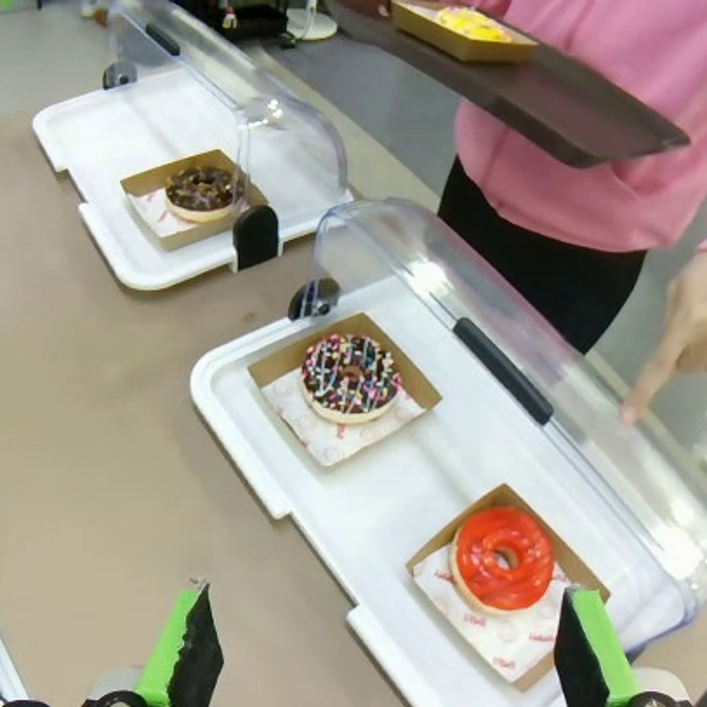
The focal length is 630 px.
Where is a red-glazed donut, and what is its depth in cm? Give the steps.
Pixel: (502, 560)
Edges: (485, 512), (518, 610)
Size in the image = sqrt((518 - 485)**2 + (610 - 512)**2) = 103 px
Real size ~ 9.0 cm
Depth = focal length * real size / size in the image = 630 * 9.0 / 103 = 55.0 cm
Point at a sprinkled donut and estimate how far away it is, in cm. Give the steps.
Pixel: (348, 374)
Edges: (303, 378), (400, 378)
Size in the image = 400 - 303 = 97 px
Real size ~ 9.3 cm
Depth = focal length * real size / size in the image = 630 * 9.3 / 97 = 60.4 cm
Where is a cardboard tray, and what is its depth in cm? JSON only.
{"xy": [502, 495], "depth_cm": 55.6}
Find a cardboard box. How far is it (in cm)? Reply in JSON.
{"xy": [151, 181], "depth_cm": 71.6}
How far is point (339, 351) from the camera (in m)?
0.598
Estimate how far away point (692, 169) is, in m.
0.662
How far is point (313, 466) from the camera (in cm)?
56.4
